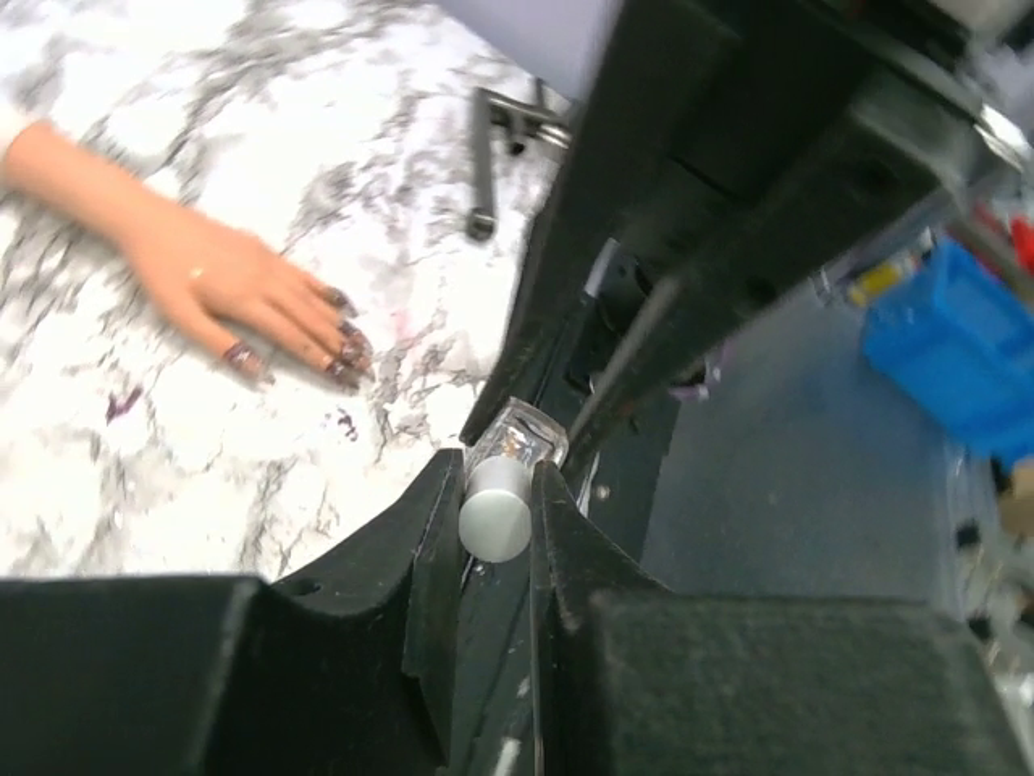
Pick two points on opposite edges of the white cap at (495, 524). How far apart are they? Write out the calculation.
True size: about 2.3 cm
Edges: (495, 456), (495, 561)
Apparent size = 561 - 456 = 105 px
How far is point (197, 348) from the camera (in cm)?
40.9
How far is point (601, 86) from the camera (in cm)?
11.6
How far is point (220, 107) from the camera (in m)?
0.51
